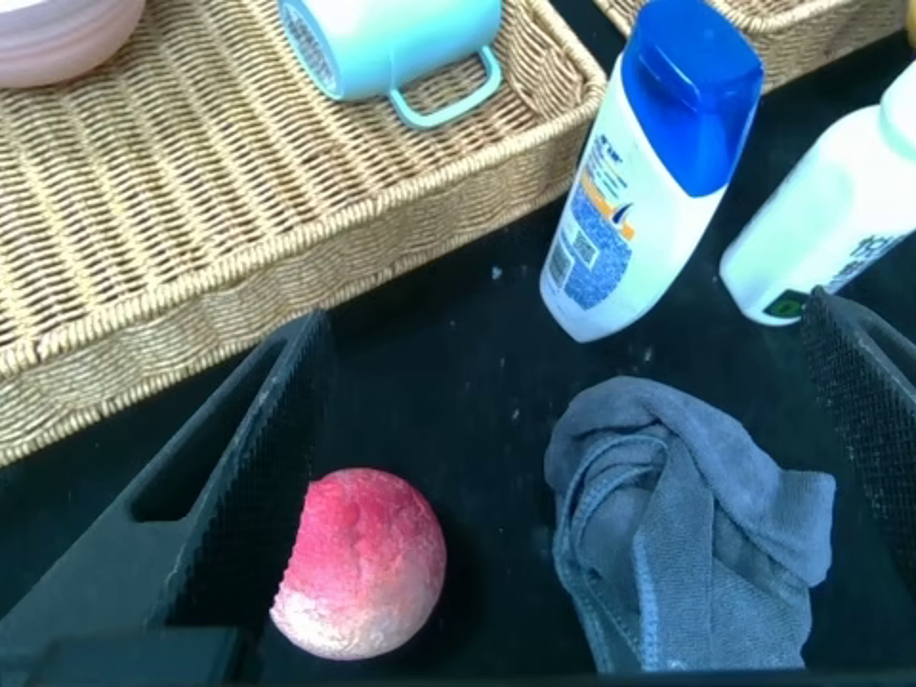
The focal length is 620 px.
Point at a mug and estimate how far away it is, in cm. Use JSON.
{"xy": [369, 44], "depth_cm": 30.3}
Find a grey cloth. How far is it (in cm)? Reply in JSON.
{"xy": [691, 537], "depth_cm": 22.2}
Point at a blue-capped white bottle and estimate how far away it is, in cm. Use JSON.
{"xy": [670, 130], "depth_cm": 19.3}
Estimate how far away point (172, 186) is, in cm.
31.2
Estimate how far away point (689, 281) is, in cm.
34.7
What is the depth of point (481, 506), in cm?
27.9
